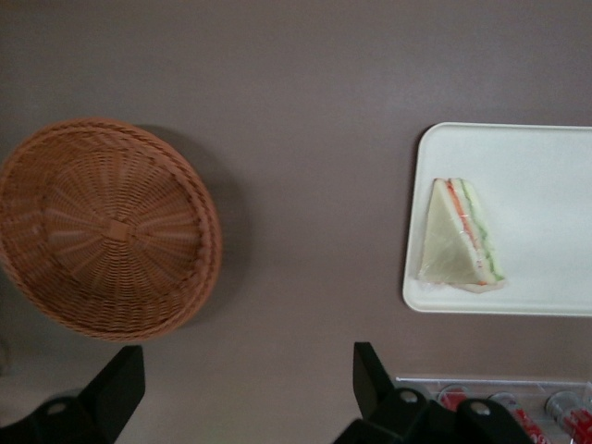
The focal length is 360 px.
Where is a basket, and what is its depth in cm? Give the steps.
Pixel: (106, 227)
Edges: (110, 339), (111, 120)
Size in pixels = √((111 - 110)² + (339 - 120)²) = 219 px
Real size ≈ 28.7 cm
Depth = focal length · real size / size in pixels = 360 · 28.7 / 219 = 47.2 cm
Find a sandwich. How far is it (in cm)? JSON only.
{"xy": [460, 239], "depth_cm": 44.3}
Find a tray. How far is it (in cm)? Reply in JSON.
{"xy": [546, 176], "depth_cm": 47.4}
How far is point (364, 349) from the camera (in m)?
0.14
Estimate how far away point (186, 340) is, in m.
0.55
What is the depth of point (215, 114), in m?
0.46
